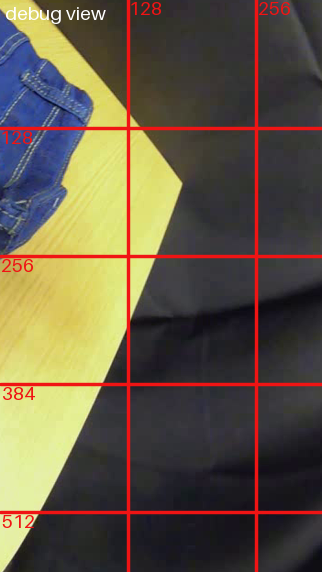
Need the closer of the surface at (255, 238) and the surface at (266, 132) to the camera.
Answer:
The surface at (266, 132).
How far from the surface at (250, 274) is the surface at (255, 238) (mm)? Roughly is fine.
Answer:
Roughly 92 mm.
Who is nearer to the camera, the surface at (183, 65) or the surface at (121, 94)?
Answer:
The surface at (183, 65).
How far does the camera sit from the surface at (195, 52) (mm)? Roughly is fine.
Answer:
Roughly 223 mm.
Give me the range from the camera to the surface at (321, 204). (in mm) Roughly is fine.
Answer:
Roughly 313 mm.
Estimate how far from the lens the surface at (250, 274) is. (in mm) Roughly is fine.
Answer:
Roughly 496 mm.
